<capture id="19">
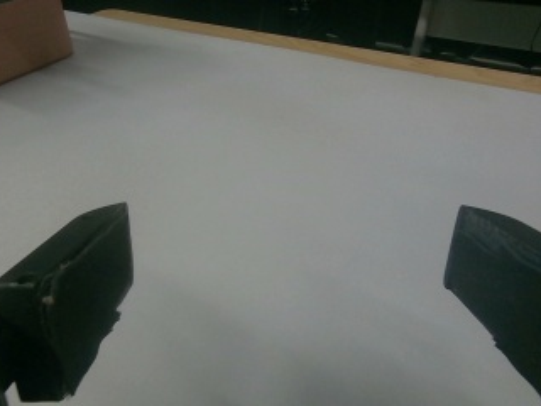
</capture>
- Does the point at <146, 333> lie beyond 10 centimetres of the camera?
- yep
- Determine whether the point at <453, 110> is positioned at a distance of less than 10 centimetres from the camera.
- nope
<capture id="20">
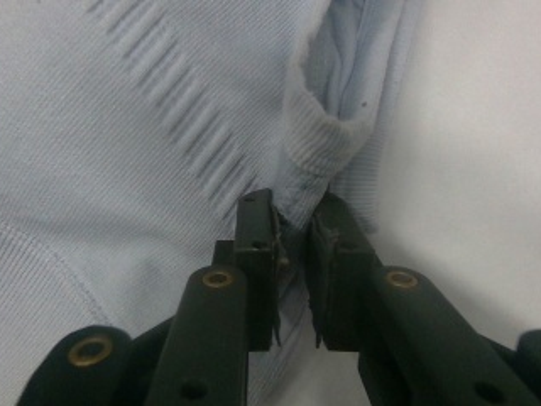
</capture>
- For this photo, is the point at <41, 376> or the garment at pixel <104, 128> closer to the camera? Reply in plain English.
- It's the point at <41, 376>.
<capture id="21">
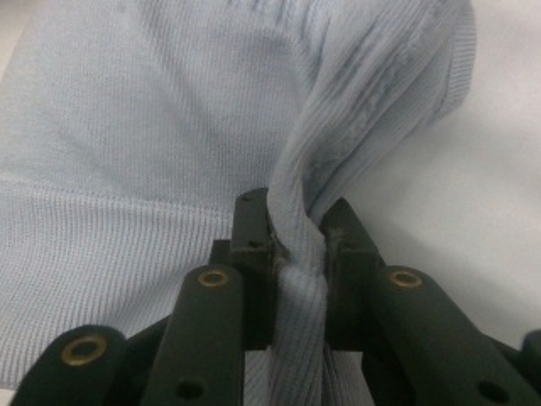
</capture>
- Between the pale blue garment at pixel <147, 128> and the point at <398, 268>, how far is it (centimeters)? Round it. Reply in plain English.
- It's about 10 centimetres.
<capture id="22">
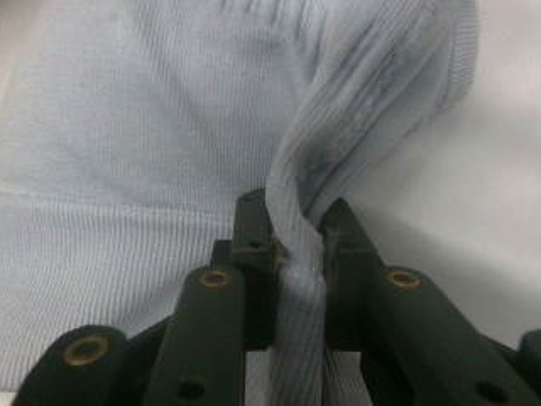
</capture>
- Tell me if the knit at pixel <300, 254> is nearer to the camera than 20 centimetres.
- yep
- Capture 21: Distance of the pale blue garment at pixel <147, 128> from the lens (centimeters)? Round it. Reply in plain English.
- About 14 centimetres.
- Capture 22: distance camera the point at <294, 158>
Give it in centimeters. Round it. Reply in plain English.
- Roughly 9 centimetres.
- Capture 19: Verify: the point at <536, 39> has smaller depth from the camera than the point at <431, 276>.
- nope
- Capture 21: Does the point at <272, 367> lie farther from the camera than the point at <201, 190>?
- nope
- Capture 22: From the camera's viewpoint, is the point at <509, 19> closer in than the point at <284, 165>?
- nope
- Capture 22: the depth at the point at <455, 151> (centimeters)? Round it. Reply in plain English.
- It's roughly 13 centimetres from the lens.
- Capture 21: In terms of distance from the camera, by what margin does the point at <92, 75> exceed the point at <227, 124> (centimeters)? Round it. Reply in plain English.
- I'd say 2 centimetres.
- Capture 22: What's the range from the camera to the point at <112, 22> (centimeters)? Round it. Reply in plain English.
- About 15 centimetres.
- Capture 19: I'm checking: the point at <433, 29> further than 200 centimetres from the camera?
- nope
